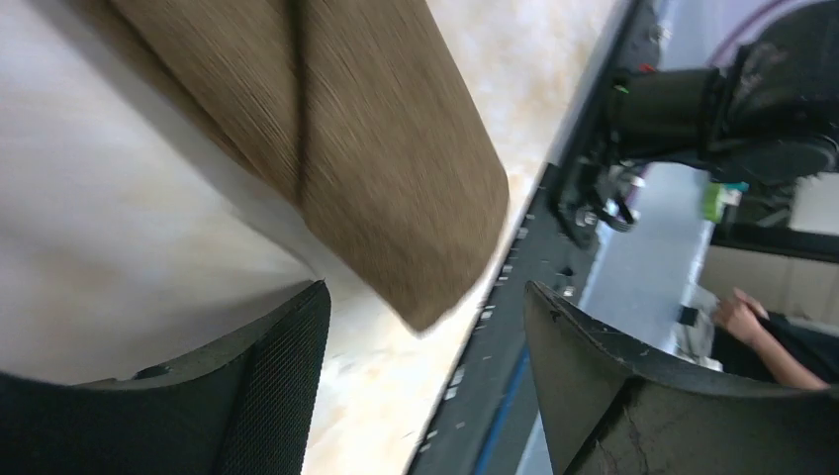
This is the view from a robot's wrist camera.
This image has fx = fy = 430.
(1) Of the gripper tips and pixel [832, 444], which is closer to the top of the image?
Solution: the gripper tips
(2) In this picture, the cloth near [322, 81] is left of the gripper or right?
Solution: left
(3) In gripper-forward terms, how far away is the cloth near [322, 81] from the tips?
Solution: 3.2 centimetres
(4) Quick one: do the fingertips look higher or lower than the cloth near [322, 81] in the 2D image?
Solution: lower
